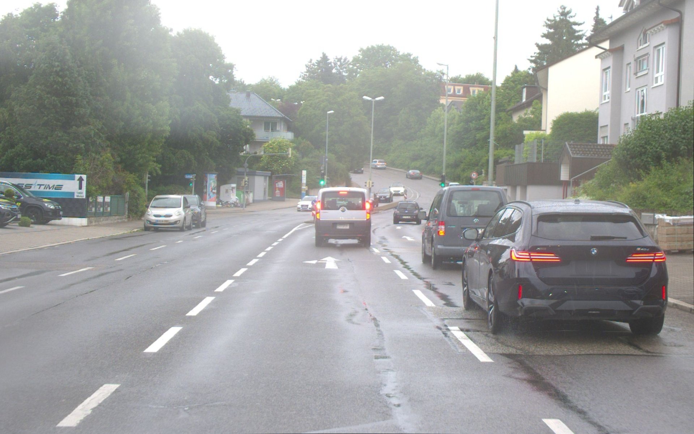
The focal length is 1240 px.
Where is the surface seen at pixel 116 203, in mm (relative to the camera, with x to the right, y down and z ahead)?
(-10619, -418, 57652)

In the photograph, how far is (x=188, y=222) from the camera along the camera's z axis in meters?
54.0

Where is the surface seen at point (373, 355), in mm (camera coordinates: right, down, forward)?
(286, 1384, 12101)

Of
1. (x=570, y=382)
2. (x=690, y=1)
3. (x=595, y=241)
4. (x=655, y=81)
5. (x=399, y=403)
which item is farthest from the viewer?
(x=655, y=81)

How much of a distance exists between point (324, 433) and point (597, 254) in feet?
17.9

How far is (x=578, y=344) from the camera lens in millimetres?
12682

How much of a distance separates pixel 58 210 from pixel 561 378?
42.6 m

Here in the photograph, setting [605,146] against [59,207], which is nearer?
[59,207]

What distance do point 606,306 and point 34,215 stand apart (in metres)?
37.7

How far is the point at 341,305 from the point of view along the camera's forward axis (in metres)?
17.0

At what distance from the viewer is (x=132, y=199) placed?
206 ft

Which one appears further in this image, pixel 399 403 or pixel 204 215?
pixel 204 215

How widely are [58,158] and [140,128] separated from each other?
1044 centimetres

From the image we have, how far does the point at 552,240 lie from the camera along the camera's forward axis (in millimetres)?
12746

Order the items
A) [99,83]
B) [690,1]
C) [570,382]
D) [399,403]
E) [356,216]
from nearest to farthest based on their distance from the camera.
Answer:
1. [399,403]
2. [570,382]
3. [356,216]
4. [690,1]
5. [99,83]

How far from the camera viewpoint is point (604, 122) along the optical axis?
6235cm

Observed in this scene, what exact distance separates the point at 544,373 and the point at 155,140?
54145mm

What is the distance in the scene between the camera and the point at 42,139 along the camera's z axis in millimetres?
54739

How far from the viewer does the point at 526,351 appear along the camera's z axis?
12.5 meters

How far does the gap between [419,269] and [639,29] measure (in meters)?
35.5

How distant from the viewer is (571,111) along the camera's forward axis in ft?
236

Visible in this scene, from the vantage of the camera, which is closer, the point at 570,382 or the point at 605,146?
the point at 570,382

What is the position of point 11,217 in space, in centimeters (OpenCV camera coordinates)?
(-1178, 17, 4383)
